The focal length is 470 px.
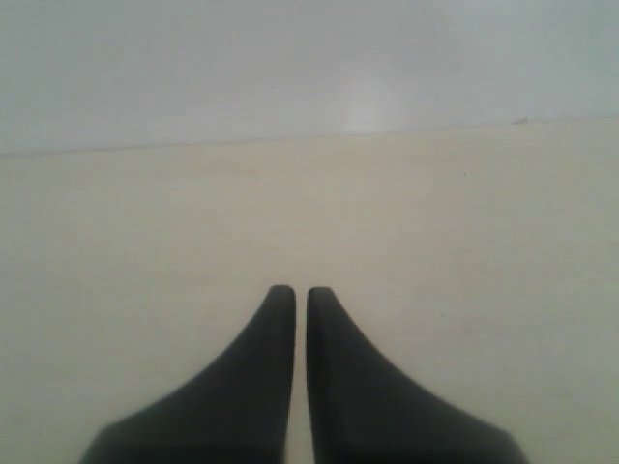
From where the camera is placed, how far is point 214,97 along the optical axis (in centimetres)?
60.8

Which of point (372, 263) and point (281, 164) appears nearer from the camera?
point (372, 263)

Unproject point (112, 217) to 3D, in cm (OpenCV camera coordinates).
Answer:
(-21.2, 0.8, 52.1)

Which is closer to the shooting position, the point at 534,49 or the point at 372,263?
the point at 372,263

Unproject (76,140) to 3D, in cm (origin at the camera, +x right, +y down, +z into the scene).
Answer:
(-30.0, -9.1, 62.4)

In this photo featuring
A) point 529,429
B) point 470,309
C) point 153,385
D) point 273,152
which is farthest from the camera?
point 273,152

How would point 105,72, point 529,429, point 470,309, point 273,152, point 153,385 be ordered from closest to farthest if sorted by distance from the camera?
1. point 529,429
2. point 153,385
3. point 470,309
4. point 105,72
5. point 273,152

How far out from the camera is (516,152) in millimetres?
628

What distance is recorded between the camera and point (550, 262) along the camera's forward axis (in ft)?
1.42

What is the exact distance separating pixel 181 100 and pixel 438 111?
0.34 m

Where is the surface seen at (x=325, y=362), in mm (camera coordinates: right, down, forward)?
(3, 26, 81)

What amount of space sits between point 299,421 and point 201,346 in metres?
0.10

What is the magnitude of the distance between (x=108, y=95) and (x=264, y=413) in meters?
0.61

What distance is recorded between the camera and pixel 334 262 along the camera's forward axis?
44.1 cm

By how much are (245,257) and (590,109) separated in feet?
1.83

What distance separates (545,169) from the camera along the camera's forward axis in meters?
0.58

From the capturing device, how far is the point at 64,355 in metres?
0.36

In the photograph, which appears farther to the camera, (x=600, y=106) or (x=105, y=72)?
(x=600, y=106)

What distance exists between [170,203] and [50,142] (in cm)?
21.0

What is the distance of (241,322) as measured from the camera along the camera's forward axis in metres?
0.38

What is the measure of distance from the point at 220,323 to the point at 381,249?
0.17m

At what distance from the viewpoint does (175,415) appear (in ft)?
0.20

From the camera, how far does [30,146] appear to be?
0.62 metres
